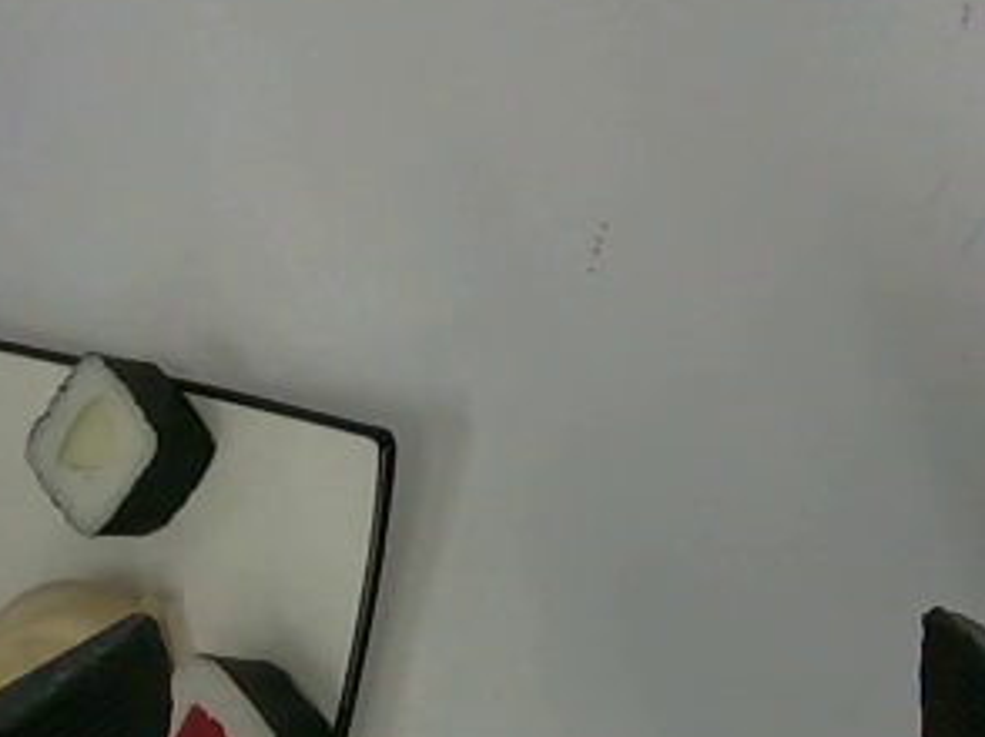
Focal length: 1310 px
1. If the image were rotated by two quarter turns, would the sushi roll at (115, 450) sit on the right or left?
[A] right [B] left
A
2. If the robot shifts sideways to the camera's left, does it go toward or away from the sushi roll?
[A] away from [B] toward
B
